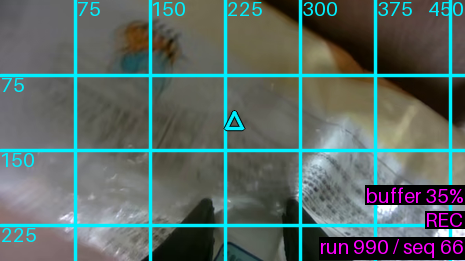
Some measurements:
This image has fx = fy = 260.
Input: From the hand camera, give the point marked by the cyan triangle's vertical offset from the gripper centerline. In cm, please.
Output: 2.0 up
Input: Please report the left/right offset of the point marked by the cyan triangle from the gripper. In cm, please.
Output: 0.7 left
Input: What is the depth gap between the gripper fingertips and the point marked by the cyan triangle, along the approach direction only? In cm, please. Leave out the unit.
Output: 3.8
